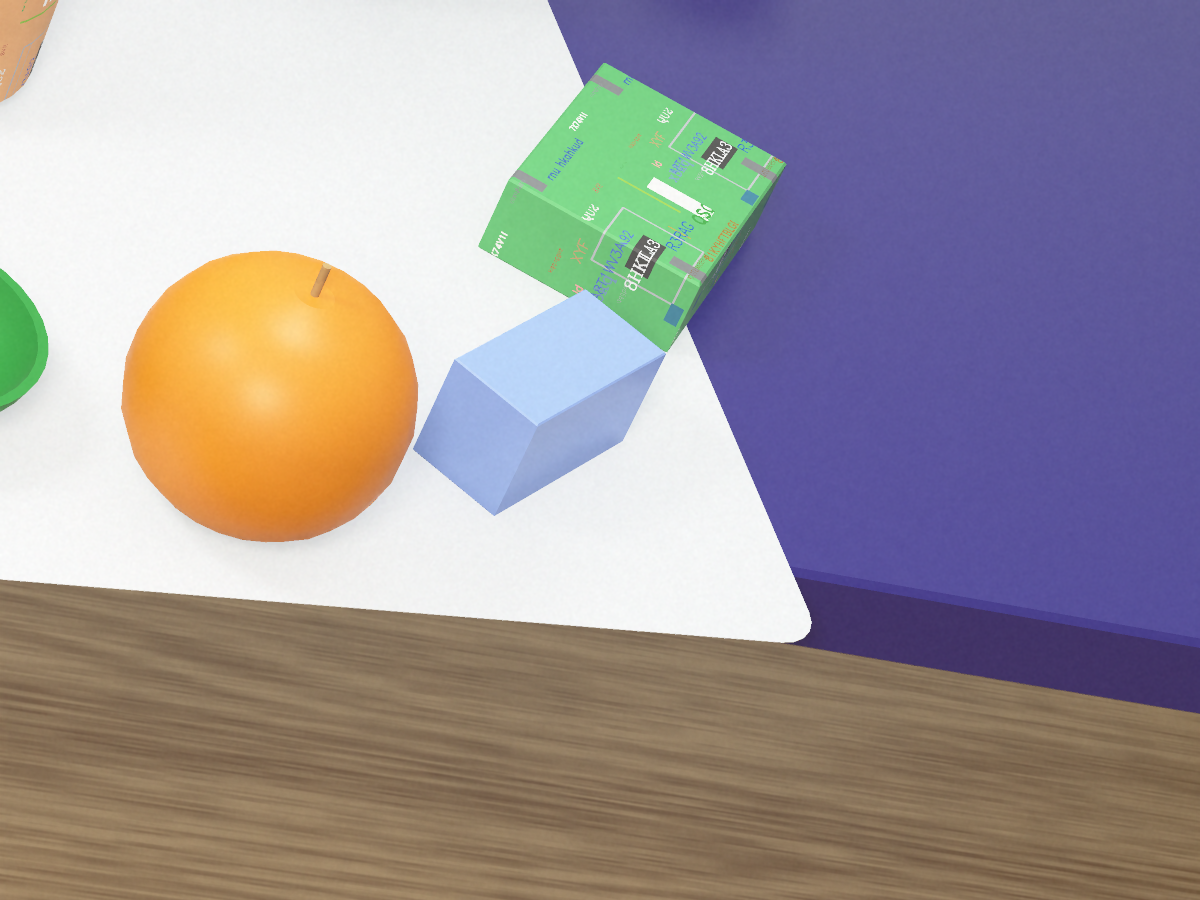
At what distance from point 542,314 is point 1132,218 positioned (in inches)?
12.10

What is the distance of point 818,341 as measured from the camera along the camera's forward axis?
4.816 ft

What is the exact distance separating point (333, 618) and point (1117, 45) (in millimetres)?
817

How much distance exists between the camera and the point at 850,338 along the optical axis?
1.476 meters

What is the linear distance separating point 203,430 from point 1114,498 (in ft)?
1.127

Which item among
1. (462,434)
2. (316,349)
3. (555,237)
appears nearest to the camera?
(316,349)

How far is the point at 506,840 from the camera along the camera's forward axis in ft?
7.601

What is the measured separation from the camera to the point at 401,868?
227.3cm

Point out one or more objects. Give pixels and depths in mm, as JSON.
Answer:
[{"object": "box", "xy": [632, 204], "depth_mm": 1434}]

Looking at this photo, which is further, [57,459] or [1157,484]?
[1157,484]

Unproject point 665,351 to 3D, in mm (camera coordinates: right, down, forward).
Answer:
(20, -30, 1432)

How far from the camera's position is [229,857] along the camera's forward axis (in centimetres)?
223.5

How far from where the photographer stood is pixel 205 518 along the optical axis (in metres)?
1.266

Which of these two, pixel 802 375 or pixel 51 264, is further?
pixel 802 375

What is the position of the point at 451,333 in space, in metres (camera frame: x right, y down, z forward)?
(-0.044, -0.035, 1.399)

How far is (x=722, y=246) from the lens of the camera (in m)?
1.436

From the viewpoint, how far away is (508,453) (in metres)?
1.329
